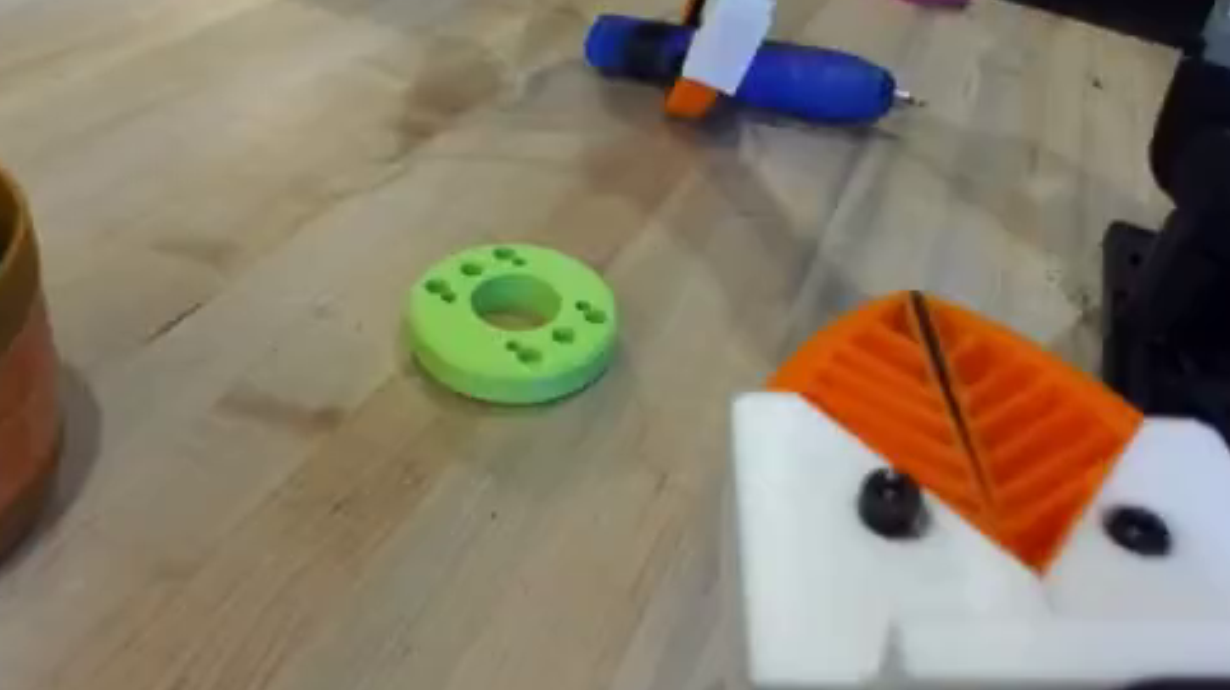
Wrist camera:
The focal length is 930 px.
<question>width check, the green disc @ [510, 309] vs 0.059m: is it wider
Return a boolean.</question>
<answer>True</answer>
<question>depth of the green disc @ [510, 309]
Give it in m.</question>
<answer>0.419m</answer>
